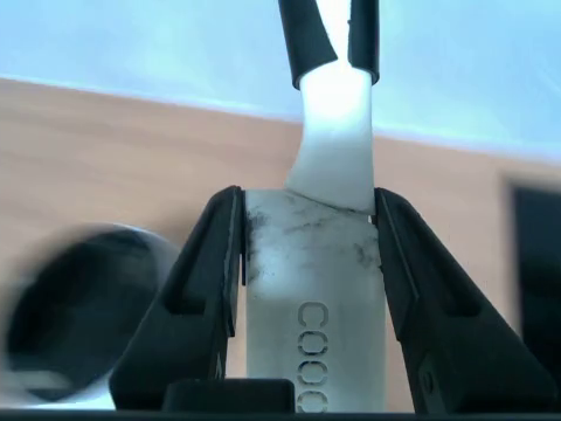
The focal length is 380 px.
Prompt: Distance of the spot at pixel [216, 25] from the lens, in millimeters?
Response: 611

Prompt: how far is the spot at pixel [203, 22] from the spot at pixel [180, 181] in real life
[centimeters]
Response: 26.4

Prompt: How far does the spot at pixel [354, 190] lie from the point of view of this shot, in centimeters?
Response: 13.4

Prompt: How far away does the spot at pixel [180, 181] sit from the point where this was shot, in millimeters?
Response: 659

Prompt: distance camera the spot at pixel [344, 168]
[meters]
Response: 0.135

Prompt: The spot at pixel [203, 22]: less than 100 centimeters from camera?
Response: Yes

